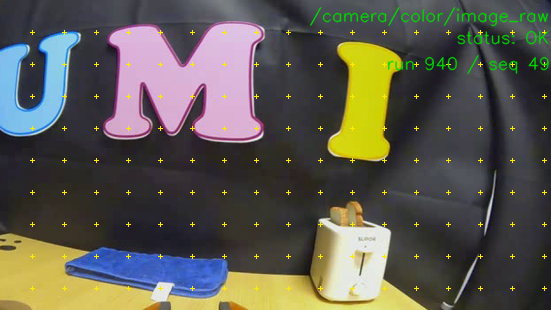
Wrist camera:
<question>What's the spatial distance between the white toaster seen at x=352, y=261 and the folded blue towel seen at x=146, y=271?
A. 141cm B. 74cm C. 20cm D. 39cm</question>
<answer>D</answer>
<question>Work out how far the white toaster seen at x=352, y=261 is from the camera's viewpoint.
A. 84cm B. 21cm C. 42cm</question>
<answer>C</answer>
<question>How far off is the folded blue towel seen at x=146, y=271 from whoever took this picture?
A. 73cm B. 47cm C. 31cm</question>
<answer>B</answer>
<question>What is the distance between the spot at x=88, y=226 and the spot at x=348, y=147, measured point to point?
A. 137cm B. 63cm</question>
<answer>B</answer>
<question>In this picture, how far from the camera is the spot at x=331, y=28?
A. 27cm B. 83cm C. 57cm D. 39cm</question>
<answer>C</answer>
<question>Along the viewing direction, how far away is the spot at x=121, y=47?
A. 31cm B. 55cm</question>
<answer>B</answer>
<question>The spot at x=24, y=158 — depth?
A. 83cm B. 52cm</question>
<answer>B</answer>
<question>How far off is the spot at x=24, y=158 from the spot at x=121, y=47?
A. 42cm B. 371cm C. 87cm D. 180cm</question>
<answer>A</answer>
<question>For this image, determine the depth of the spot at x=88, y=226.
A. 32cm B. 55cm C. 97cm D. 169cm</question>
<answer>B</answer>
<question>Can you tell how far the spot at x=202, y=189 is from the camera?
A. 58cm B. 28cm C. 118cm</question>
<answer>A</answer>
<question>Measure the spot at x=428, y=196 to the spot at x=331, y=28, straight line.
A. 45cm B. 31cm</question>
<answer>A</answer>
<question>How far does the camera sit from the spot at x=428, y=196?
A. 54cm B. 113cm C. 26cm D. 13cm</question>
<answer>A</answer>
